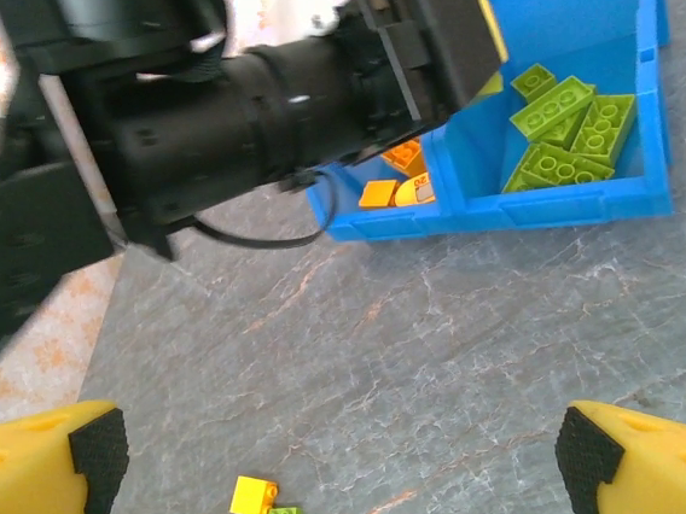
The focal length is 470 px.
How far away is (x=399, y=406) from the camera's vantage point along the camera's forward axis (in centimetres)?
40.8

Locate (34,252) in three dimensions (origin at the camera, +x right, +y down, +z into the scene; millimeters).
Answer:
(-96, -1, 145)

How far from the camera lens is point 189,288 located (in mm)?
695

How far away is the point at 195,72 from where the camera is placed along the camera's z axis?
0.566 feet

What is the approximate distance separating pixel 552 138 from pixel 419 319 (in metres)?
0.201

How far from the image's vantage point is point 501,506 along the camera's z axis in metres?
0.327

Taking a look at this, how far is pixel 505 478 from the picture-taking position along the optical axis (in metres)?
0.334

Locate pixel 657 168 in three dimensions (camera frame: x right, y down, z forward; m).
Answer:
(0.203, -0.057, 0.302)

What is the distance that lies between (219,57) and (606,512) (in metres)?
0.178

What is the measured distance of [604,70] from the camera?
0.444 meters

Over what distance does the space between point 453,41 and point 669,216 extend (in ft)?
0.820

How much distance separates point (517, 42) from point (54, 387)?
0.857m

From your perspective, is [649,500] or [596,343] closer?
[649,500]

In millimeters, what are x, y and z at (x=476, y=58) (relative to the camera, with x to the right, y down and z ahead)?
(62, -93, 217)

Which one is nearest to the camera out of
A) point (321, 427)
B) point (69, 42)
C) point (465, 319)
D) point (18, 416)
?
point (69, 42)

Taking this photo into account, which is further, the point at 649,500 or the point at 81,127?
the point at 81,127

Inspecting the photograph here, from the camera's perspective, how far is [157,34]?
0.149 meters

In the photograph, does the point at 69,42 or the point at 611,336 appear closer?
the point at 69,42

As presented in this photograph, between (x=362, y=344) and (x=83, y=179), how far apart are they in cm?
34.9

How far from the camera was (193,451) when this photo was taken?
52.6 cm

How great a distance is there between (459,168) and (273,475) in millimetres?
330

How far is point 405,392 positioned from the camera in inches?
16.17

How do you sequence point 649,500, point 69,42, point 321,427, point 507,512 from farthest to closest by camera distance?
point 321,427, point 507,512, point 69,42, point 649,500
